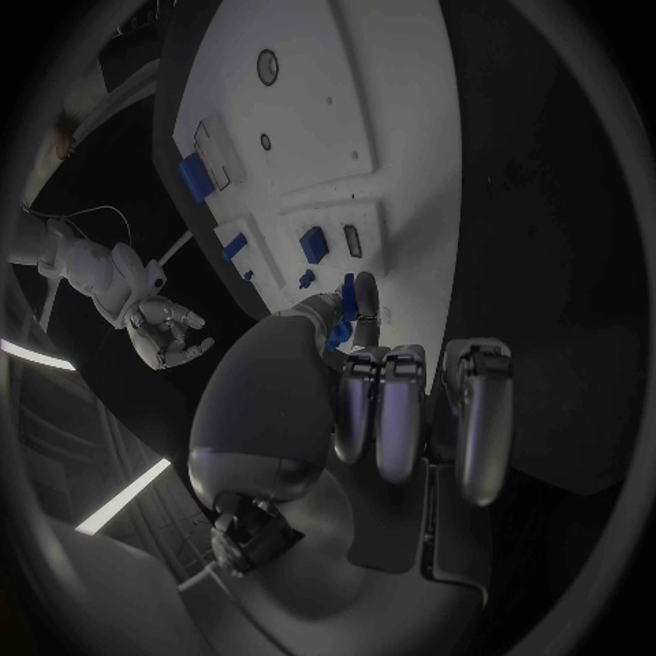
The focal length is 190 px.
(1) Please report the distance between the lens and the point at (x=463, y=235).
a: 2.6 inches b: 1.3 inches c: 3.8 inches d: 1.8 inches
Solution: c
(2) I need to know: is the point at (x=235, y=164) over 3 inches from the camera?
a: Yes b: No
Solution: a
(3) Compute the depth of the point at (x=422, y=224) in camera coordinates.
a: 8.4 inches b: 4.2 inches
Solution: b
